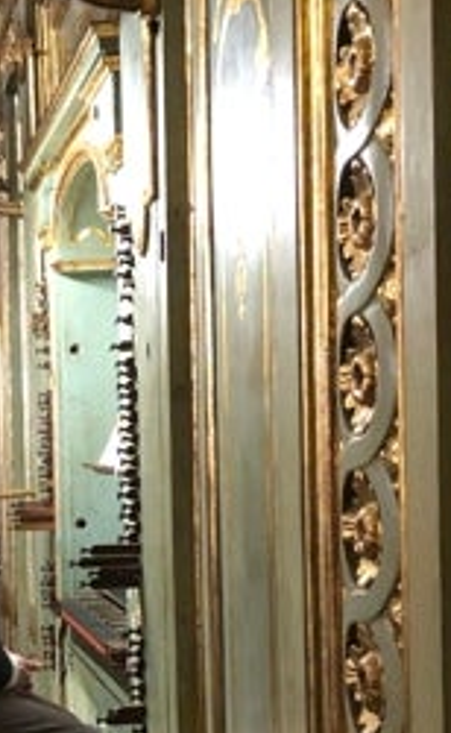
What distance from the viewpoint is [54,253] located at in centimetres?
631

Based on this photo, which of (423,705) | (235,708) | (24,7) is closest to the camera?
(423,705)

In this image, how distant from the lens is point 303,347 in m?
2.36

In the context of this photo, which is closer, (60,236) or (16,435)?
(60,236)

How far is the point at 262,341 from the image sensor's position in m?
2.72

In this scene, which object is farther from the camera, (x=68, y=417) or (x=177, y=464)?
(x=68, y=417)

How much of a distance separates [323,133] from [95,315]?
4106mm

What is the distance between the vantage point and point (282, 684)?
2580 millimetres

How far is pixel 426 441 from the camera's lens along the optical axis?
183 cm

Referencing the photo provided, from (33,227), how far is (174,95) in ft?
13.3

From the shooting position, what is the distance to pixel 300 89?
235 cm

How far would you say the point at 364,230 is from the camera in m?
2.13

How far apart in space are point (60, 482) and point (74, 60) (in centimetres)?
184

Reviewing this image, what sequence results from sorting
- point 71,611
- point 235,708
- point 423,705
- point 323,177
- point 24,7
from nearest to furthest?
point 423,705, point 323,177, point 235,708, point 71,611, point 24,7

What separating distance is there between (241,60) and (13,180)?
5.44m

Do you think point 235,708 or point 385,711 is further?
point 235,708

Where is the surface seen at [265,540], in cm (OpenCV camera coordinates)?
(6, 27, 273)

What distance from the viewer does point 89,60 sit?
4653mm

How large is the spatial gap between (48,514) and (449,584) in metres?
5.04

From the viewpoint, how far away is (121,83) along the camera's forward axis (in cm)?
413

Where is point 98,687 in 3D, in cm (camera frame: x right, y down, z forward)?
(-40, 100, 537)

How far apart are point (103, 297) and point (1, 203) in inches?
71.3

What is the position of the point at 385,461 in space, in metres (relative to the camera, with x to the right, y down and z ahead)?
(0.19, 0.11, 2.05)
